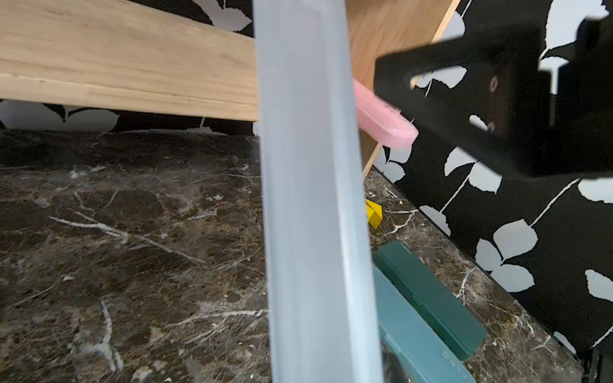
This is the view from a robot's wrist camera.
With the spot at (528, 41) set to zero depth, the spot at (49, 135) sits at 37.0 cm.
The spot at (130, 378) sits 29.2 cm from the camera.
The spot at (131, 171) appears at a camera distance of 48.7 cm.
The distance of the spot at (528, 41) from the spot at (130, 378) is about 36.2 cm.
The z-distance from the camera to the spot at (19, 255) is 34.3 cm.
The spot at (82, 129) appears at a camera distance of 53.7 cm.
The estimated depth of the spot at (598, 199) from the camera is 54.1 cm.
